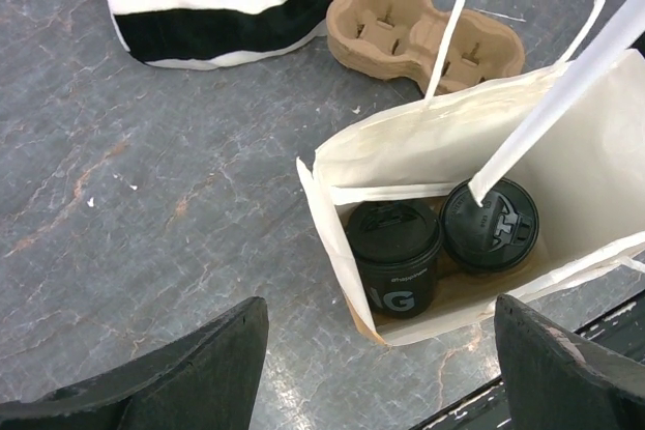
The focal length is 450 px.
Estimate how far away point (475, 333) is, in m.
0.507
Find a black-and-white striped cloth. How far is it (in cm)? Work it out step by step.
Location: (202, 35)
Edges: (118, 35), (318, 35)
Size in the image = 318 − 118 = 200 px
Actual size ≈ 21.0 cm
Depth = focal length × actual size / size in the image = 450 × 21.0 / 200 = 47.2 cm
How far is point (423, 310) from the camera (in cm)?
43.5
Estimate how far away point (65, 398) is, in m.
0.073
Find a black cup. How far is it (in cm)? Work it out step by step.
Location: (492, 232)
Edges: (444, 229), (538, 223)
Size in the image = √((538 − 444)² + (229 − 223)²) = 94 px
Actual size ≈ 8.2 cm
Depth = focal length × actual size / size in the image = 450 × 8.2 / 94 = 39.3 cm
